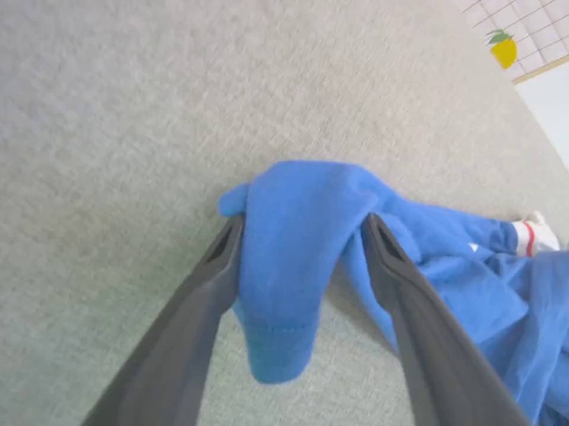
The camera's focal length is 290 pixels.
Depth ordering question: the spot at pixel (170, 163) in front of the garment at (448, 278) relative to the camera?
Yes
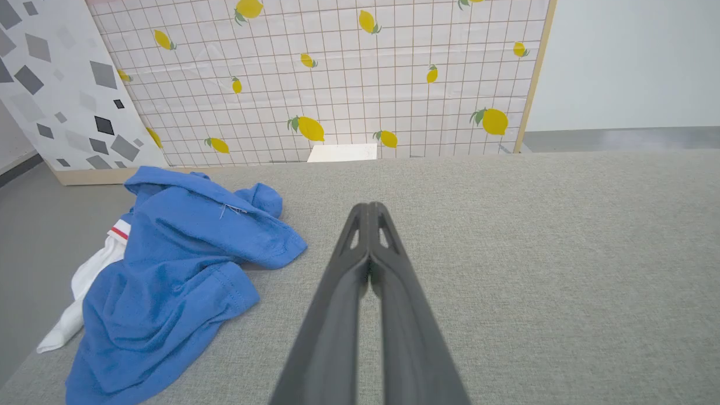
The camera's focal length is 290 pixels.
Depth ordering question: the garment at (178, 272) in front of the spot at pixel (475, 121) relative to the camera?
Yes
